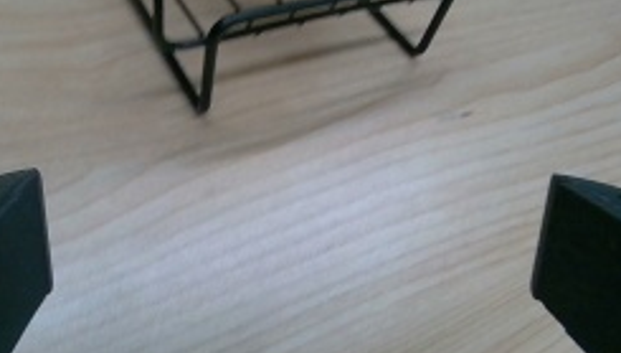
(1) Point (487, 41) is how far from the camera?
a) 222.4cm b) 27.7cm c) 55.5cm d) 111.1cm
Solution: b
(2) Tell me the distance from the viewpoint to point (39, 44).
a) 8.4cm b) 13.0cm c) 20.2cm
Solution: c
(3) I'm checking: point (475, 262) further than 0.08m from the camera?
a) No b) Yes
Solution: b
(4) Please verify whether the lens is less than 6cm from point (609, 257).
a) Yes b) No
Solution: b
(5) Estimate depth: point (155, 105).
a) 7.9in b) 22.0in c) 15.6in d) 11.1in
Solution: a
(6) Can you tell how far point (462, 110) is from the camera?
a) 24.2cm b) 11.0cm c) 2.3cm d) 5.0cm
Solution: a
